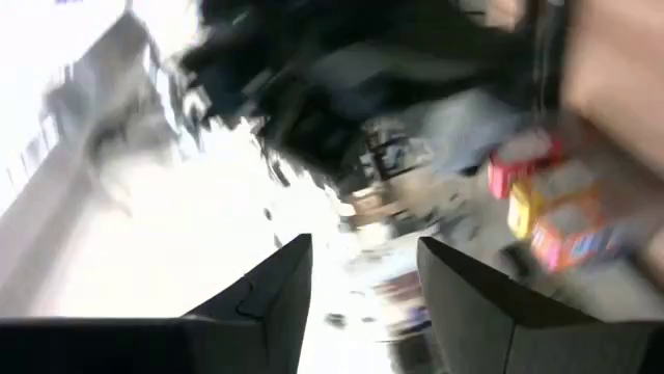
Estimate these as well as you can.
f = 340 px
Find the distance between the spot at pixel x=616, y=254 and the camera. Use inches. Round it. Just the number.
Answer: 16
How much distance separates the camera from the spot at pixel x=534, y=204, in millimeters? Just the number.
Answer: 396
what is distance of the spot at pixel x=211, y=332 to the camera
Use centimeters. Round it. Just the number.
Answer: 4
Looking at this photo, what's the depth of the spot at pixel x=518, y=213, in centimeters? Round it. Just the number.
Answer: 44
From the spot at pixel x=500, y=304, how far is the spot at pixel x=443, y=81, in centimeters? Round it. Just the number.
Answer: 13
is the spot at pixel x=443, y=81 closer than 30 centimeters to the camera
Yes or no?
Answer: Yes.
